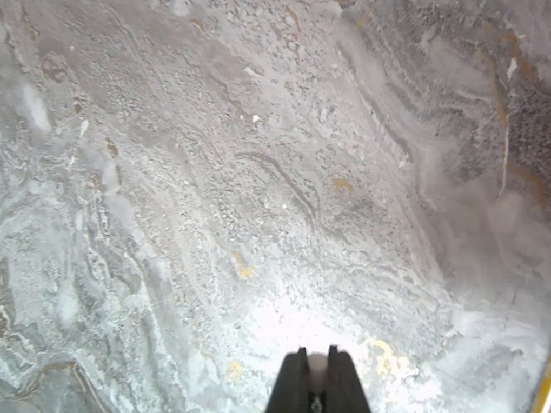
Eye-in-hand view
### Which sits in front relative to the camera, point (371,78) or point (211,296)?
Point (371,78).

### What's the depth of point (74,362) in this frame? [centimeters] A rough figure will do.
23 centimeters.

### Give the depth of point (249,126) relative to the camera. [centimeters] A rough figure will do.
18 centimeters.

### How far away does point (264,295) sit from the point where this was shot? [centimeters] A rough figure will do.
18 centimeters.

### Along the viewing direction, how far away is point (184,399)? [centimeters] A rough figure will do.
20 centimeters.

